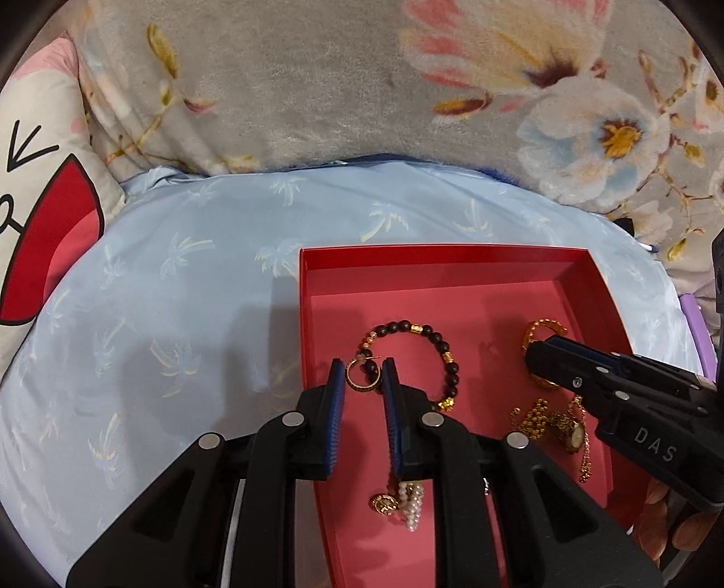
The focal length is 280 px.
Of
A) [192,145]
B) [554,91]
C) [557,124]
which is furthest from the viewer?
[192,145]

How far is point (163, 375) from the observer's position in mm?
152

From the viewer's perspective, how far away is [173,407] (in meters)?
0.142

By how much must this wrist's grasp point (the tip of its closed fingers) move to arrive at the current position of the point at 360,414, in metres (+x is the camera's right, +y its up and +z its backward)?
(-0.001, -0.037, -0.023)

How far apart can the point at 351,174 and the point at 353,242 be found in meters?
0.097

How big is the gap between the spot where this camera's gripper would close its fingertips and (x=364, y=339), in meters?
0.046

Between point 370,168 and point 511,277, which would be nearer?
point 511,277

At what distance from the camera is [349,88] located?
0.655ft

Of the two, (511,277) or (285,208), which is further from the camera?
(285,208)

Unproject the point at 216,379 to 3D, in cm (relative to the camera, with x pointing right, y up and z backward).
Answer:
(-9.5, -5.6, -15.7)

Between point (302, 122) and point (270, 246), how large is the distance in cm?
13.5

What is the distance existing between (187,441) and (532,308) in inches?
10.87

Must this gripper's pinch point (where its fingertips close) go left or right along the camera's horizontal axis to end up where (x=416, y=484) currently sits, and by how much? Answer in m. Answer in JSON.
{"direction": "right", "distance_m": 0.030}

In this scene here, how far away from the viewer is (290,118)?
0.749 ft

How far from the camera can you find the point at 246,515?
4.0 centimetres

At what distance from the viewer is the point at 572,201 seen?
285mm

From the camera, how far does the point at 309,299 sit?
0.178m

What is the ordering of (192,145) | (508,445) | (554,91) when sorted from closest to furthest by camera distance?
(508,445)
(554,91)
(192,145)

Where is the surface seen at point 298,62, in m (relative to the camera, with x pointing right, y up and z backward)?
(-0.054, 0.198, -0.172)

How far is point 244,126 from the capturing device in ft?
0.752

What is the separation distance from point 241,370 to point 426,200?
0.685 feet

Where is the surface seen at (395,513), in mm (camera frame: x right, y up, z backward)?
(19, -127, -124)

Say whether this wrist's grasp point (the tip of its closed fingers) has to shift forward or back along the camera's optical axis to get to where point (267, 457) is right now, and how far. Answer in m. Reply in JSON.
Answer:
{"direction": "back", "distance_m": 0.072}

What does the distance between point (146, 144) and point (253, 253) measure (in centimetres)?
23.1

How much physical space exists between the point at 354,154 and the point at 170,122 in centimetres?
21.6

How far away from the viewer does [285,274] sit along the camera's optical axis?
201mm
